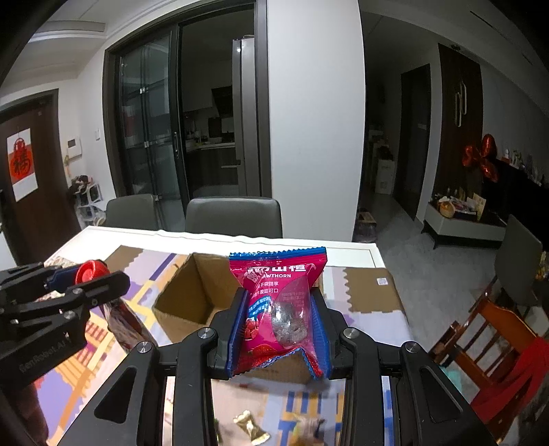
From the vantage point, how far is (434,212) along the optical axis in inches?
70.51

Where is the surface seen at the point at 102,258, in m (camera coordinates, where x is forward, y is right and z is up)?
(0.601, -0.673, -0.085)

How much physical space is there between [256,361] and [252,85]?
1543mm

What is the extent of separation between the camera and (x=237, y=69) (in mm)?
1210

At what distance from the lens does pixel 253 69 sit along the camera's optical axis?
1.104 metres

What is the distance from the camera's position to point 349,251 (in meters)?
0.629

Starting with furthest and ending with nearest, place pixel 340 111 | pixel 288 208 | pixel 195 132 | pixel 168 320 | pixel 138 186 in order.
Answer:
pixel 195 132 → pixel 138 186 → pixel 288 208 → pixel 340 111 → pixel 168 320

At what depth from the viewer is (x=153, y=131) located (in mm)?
1398

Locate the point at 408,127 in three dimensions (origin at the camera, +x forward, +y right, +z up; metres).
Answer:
(2.399, 1.933, 1.608)

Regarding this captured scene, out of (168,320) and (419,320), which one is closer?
(168,320)

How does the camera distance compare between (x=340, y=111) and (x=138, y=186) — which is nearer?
(x=340, y=111)

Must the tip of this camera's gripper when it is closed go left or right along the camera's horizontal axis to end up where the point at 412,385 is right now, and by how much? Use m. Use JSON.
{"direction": "right", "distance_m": 0.041}

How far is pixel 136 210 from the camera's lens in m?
0.864

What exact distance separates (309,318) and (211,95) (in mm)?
3843

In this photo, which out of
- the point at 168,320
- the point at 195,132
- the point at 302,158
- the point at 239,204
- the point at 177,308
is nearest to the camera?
the point at 168,320

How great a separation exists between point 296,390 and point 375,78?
422.7 centimetres

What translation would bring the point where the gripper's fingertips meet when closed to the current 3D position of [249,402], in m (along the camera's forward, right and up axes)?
(0.132, -0.046, -0.232)

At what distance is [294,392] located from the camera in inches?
10.96

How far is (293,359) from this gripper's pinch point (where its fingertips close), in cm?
14.9

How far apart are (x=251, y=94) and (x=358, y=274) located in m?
1.332

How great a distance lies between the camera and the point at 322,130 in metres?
1.171

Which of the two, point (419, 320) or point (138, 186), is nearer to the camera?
point (419, 320)

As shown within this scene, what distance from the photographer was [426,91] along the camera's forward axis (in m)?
1.643

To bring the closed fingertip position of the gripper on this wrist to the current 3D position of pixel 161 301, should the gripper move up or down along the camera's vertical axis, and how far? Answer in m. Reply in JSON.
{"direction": "down", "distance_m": 0.060}

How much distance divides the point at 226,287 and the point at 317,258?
11.94 inches

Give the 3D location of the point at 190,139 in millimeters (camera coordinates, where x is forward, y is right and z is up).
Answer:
(3350, -1584, 1761)

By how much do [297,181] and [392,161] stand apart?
249.3 centimetres
